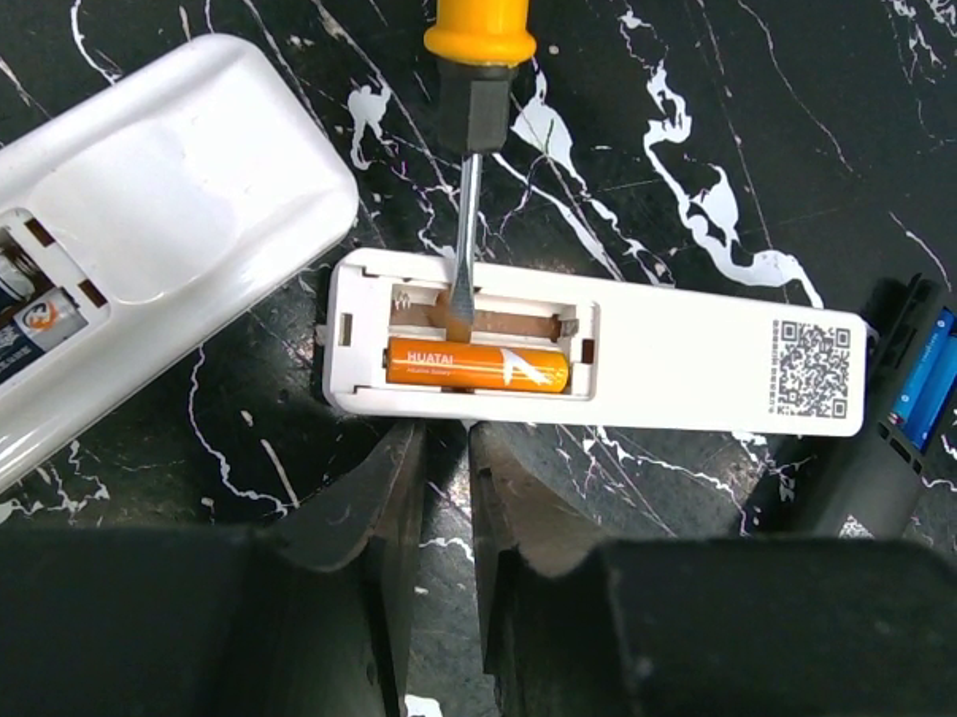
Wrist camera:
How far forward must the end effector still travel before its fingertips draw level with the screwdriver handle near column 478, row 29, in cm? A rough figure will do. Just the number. 2
